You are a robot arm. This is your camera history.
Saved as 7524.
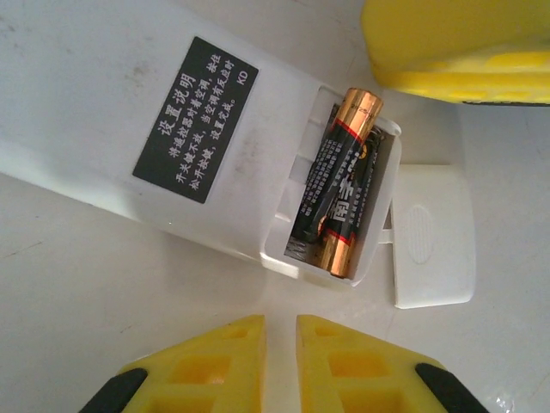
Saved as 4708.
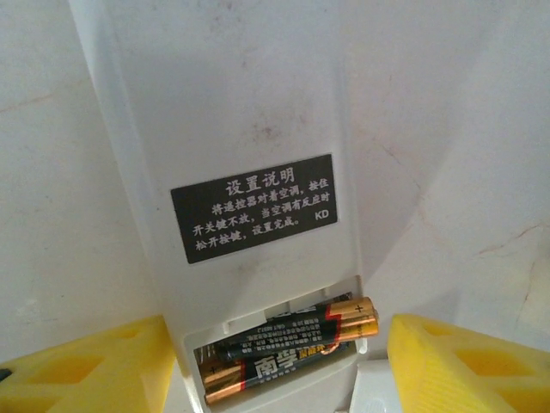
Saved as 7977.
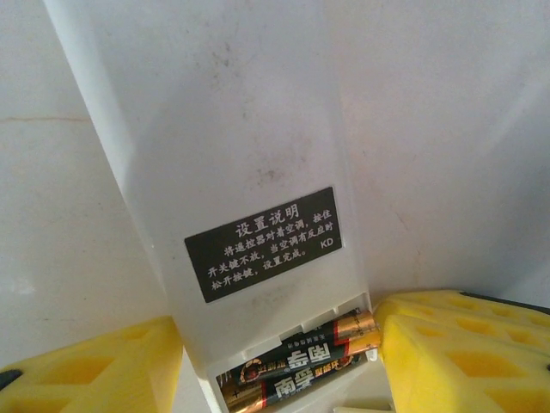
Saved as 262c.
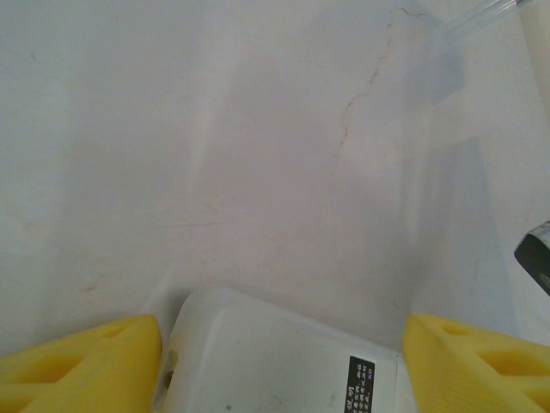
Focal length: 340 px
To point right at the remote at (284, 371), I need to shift 0.1 cm right and 2.0 cm down.
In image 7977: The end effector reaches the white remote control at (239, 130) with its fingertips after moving 0.9 cm left, 5.6 cm up and 0.1 cm forward.
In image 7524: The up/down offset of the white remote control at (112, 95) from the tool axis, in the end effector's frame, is 6.2 cm up.
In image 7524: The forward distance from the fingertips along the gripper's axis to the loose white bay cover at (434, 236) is 3.0 cm.
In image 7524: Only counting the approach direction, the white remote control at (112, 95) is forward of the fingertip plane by 0.7 cm.
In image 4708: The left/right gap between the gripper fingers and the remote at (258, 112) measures 0.5 cm left.
